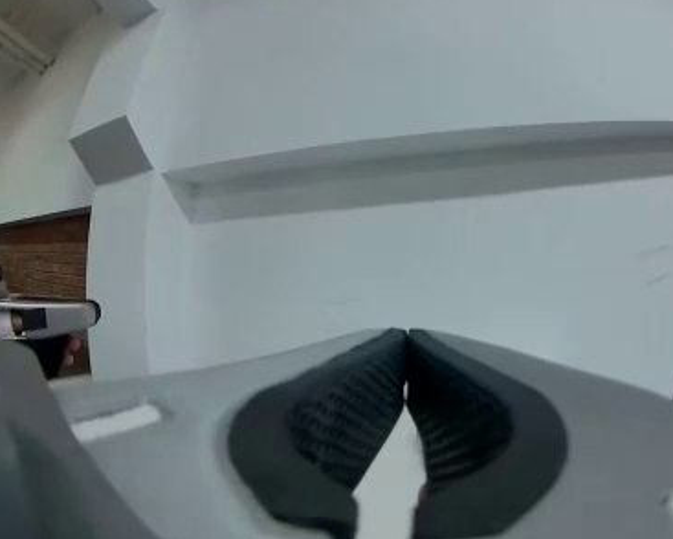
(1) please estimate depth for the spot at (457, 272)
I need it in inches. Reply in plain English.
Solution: The camera is separated from the spot at (457, 272) by 31in.
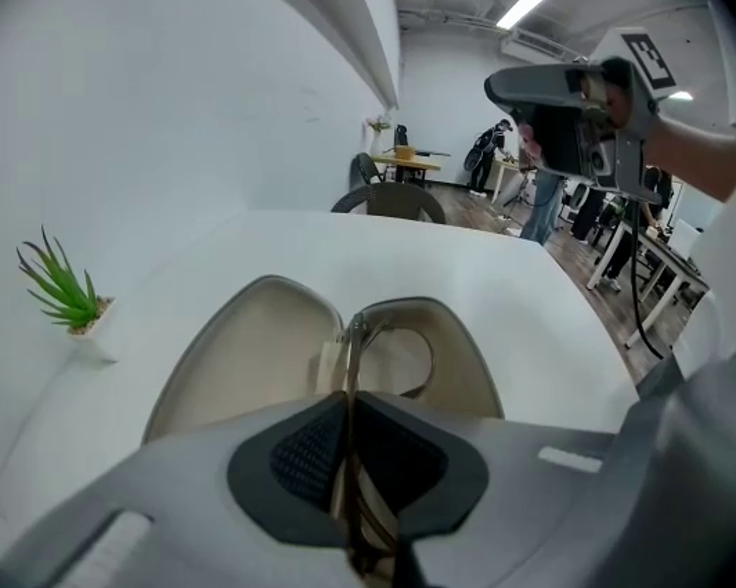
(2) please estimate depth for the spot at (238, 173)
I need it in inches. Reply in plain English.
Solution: The camera is separated from the spot at (238, 173) by 14in.
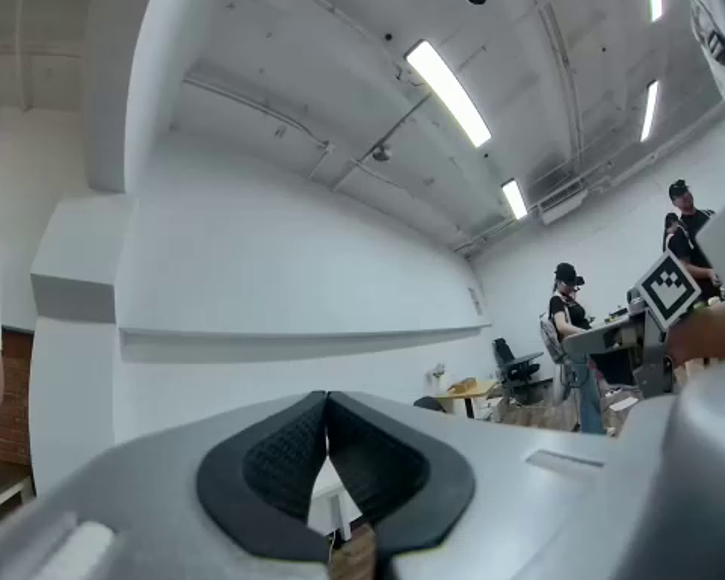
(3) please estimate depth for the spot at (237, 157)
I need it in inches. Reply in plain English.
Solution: The camera is separated from the spot at (237, 157) by 63in.
